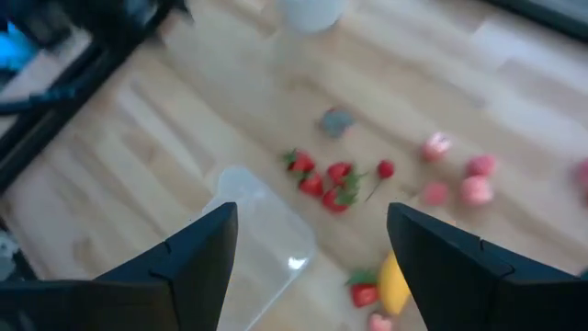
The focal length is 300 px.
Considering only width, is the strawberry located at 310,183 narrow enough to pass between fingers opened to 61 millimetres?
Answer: Yep.
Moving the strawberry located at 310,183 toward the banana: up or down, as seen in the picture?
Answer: down
